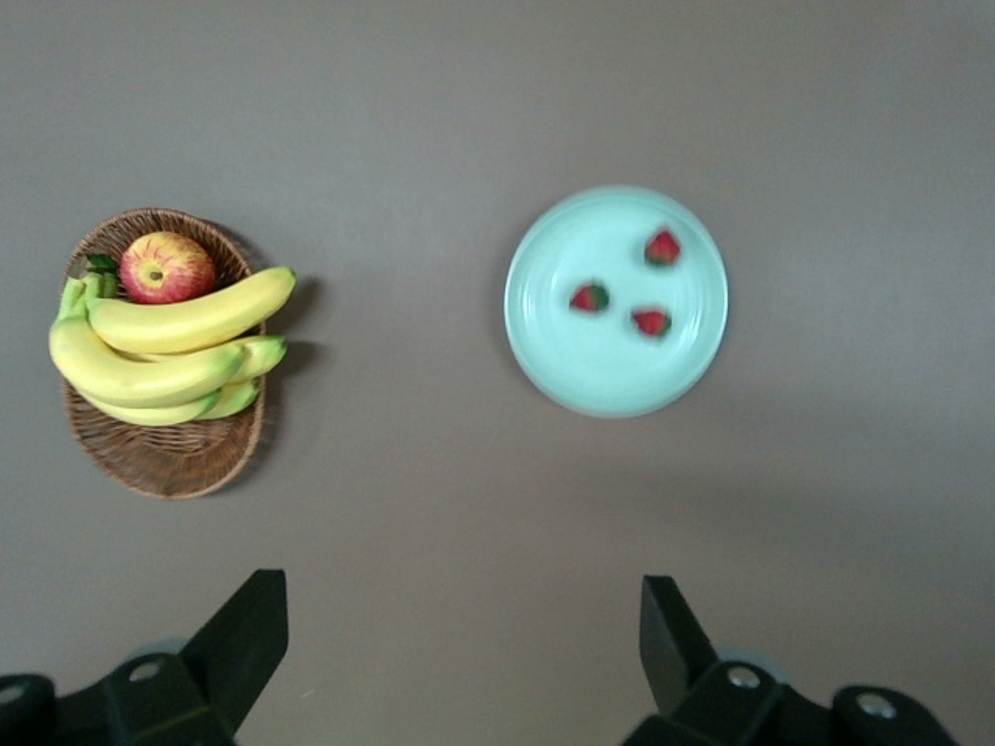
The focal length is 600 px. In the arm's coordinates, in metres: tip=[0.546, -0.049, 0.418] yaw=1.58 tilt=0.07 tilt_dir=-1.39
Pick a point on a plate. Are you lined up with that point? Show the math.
Plate: pixel (588, 361)
Spot straight below the gripper: (523, 400)
Gap right in the picture ≈ 0.061 m
Gap up in the picture ≈ 0.037 m
Picture right, in the arm's axes = (cos(yaw), sin(yaw)) = (cos(1.58), sin(1.58)) = (-0.009, 1.000)
Picture up, in the arm's axes = (-sin(yaw), cos(yaw)) = (-1.000, -0.009)
Move = gap right * picture right + gap up * picture up = 0.061 * (-0.009, 1.000) + 0.037 * (-1.000, -0.009) = (-0.038, 0.061) m
Target = tip + move = (0.546, -0.049) + (-0.038, 0.061) = (0.508, 0.012) m
Length of the move = sqrt((-0.038)^2 + 0.061^2) = 0.072 m
Lined up (within 0.02 m)? 0.072 >= 0.02, so no
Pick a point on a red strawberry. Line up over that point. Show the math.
Red strawberry: pixel (661, 252)
Spot straight below the gripper: (523, 400)
Gap right in the picture ≈ 0.125 m
Gap up in the picture ≈ 0.135 m
Picture right, in the arm's axes = (cos(yaw), sin(yaw)) = (cos(1.58), sin(1.58)) = (-0.009, 1.000)
Picture up, in the arm's axes = (-sin(yaw), cos(yaw)) = (-1.000, -0.009)
Move = gap right * picture right + gap up * picture up = 0.125 * (-0.009, 1.000) + 0.135 * (-1.000, -0.009) = (-0.136, 0.124) m
Target = tip + move = (0.546, -0.049) + (-0.136, 0.124) = (0.410, 0.075) m
Length of the move = sqrt((-0.136)^2 + 0.124^2) = 0.184 m
Lined up already (within 0.02 m)? 0.184 >= 0.02, so no
